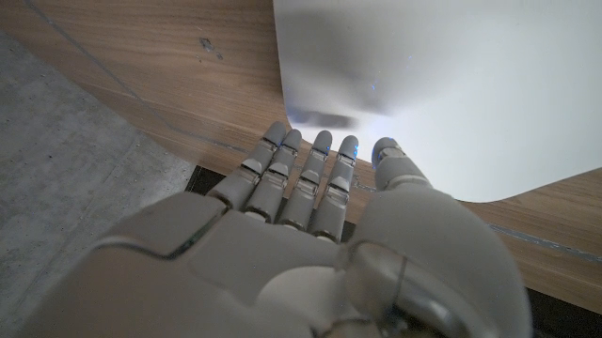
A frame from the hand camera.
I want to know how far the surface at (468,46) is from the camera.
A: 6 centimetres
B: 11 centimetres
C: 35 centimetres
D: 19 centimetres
B

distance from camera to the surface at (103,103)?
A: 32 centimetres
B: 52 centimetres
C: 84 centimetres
B

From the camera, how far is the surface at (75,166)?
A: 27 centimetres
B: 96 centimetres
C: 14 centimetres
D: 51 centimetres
D

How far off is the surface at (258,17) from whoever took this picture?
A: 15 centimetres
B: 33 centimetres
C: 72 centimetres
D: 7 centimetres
A

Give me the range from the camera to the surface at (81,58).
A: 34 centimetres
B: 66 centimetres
A

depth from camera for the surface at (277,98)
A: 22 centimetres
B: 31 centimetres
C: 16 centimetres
A

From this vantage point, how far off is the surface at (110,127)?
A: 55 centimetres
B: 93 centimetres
A

